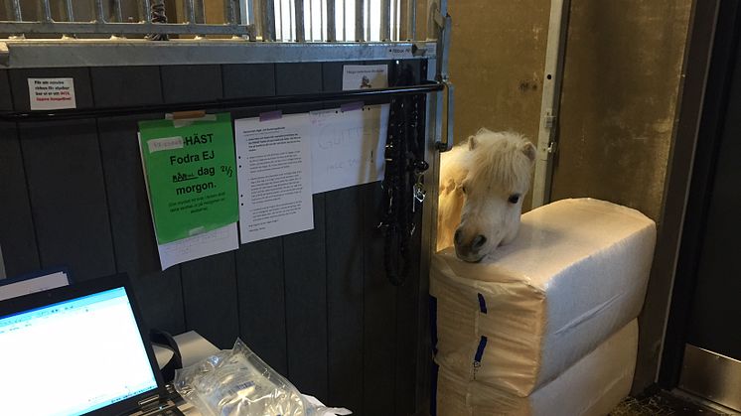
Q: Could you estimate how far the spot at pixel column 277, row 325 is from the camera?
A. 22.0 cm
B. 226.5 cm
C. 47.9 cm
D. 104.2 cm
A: B
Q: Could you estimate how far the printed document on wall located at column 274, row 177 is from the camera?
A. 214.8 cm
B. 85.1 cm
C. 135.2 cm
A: A
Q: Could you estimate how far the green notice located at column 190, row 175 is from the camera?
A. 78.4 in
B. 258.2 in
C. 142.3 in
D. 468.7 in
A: A
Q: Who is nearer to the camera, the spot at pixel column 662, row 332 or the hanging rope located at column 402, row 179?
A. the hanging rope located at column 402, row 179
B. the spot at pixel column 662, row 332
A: A
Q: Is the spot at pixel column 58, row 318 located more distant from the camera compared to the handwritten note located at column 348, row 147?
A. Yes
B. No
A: B
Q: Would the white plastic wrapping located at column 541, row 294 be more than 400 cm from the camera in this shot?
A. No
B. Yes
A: A
